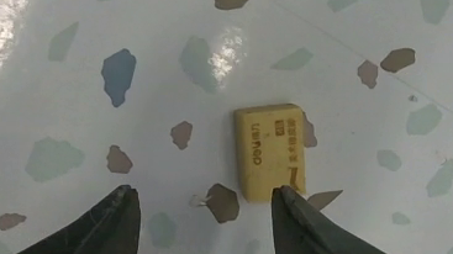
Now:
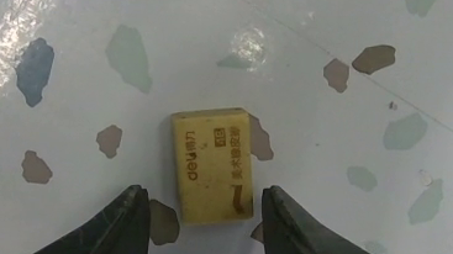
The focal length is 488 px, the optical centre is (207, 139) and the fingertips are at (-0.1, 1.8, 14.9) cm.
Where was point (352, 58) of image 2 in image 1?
[380, 59]
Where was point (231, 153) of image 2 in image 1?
[288, 141]
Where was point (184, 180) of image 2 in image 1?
[250, 165]
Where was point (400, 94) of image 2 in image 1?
[419, 88]
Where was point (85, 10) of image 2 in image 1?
[163, 24]
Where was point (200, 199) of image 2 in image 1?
[263, 180]
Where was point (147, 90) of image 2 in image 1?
[213, 91]
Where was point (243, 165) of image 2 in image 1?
[298, 151]
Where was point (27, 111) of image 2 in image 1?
[112, 111]
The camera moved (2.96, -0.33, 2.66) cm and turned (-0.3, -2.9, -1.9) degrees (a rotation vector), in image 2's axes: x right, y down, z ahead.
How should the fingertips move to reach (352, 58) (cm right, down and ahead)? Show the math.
Same point in image 1: (380, 59)
Lens distortion: small
Without the rotation = (380, 59) rotated by (0.3, 2.9, 1.9) degrees = (411, 61)
Parallax in x = 411 - 352 = 59 px
Pixels from centre = 411 - 207 = 204 px
Depth = (focal length * move right - pixels from centre * move ahead) / parallax = (488 * 2.96 - 204 * 2.66) / 59 = (1444.48 - 542.64) / 59 = 901.84 / 59 = 15.3 cm
Right of the camera = (x - centre x) * depth / focal length = (352 - 207) * 15.3 / 488 = 4.5 cm
Down from the camera = (y - centre y) * depth / focal length = (58 - 139) * 15.3 / 488 = -2.5 cm
From the fingertips = (right, down, depth) - fingertips = (4.5, -2.5, 15.3) - (-0.1, 1.8, 14.9) = (4.6, -4.3, 0.4) cm
Would closing now pinch that exact spot? no
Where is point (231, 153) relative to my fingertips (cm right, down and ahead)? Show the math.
Same point in image 1: (288, 141)
Lens distortion: small
Without the rotation = (288, 141) rotated by (0.3, 2.9, 1.9) degrees = (314, 142)
Parallax in x = 314 - 231 = 83 px
Pixels from centre = 314 - 207 = 107 px
Depth = (focal length * move right - pixels from centre * move ahead) / parallax = (488 * 2.96 - 107 * 2.66) / 83 = (1444.48 - 284.62) / 83 = 1159.86 / 83 = 14.0 cm
Right of the camera = (x - centre x) * depth / focal length = (231 - 207) * 14.0 / 488 = 0.7 cm
Down from the camera = (y - centre y) * depth / focal length = (153 - 139) * 14.0 / 488 = 0.4 cm
From the fingertips = (right, down, depth) - fingertips = (0.7, 0.4, 14.0) - (-0.1, 1.8, 14.9) = (0.8, -1.4, -0.9) cm
Would closing now pinch that exact spot? maybe
